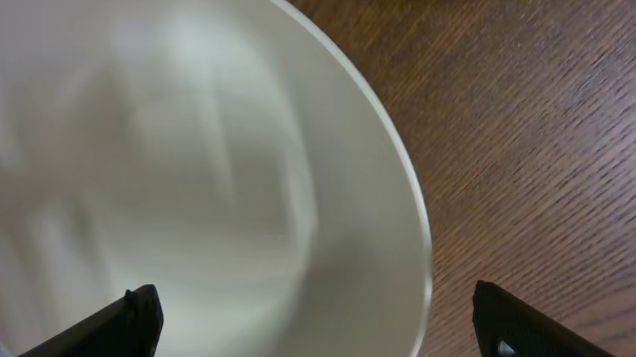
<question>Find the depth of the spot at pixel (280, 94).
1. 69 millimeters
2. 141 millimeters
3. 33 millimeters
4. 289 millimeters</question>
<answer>2</answer>
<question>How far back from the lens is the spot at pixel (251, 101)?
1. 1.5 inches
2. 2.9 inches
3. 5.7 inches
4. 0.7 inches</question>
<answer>3</answer>
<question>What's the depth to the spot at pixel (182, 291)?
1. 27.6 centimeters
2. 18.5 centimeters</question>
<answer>2</answer>
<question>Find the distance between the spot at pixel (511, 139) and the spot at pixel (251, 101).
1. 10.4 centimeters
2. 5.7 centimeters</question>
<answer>1</answer>
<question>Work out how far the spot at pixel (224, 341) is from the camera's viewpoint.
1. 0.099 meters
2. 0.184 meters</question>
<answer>2</answer>
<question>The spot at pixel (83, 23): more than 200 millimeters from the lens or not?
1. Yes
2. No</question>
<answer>2</answer>
